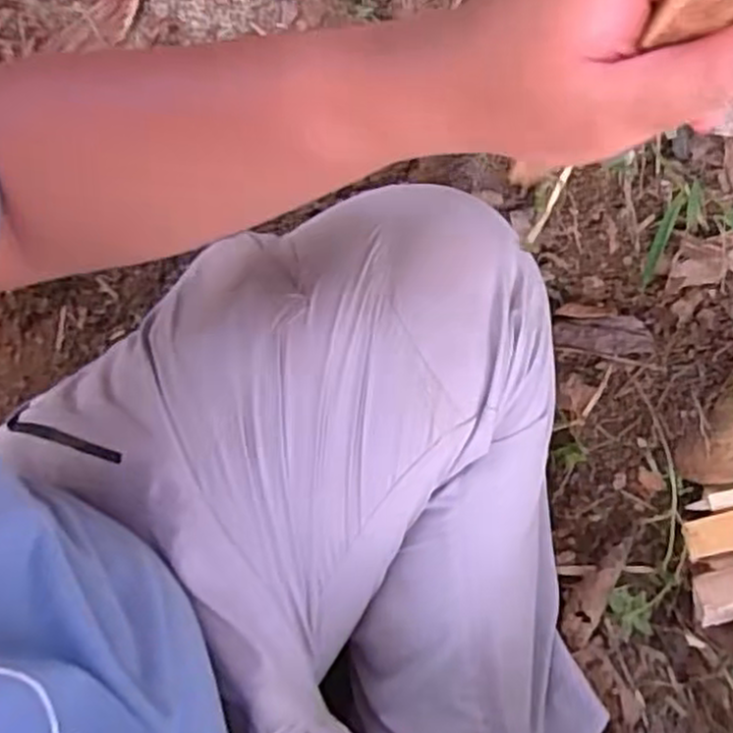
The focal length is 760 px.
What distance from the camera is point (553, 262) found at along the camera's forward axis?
55.6cm

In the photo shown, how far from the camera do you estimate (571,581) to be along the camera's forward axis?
0.579 meters

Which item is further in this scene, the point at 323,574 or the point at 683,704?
the point at 683,704

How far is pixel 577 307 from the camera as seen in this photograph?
1.805 ft

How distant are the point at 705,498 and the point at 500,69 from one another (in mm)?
429

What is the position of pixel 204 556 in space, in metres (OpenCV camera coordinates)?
(-0.080, 0.101, 0.442)

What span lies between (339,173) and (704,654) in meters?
0.498

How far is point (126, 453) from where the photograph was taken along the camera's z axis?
0.469 m

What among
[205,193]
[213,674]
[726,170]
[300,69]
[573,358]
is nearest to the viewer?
[300,69]

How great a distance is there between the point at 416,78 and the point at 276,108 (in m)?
0.066

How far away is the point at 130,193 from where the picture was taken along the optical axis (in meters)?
0.350

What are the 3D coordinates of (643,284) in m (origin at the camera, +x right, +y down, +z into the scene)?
(0.207, -0.061, 0.531)

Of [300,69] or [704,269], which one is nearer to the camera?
[300,69]

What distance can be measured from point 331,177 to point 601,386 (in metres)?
0.311

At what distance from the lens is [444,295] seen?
42.5 cm

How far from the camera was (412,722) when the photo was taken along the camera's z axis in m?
0.536

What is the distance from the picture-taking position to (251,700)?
422 millimetres

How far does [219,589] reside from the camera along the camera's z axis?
0.439 meters

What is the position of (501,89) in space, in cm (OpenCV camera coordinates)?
(4.6, -9.3, 24.4)

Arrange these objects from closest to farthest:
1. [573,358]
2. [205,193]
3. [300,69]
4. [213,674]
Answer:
[300,69]
[205,193]
[213,674]
[573,358]

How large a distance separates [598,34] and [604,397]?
0.377 meters

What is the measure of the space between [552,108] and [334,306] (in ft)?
0.736

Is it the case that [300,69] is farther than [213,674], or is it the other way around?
[213,674]
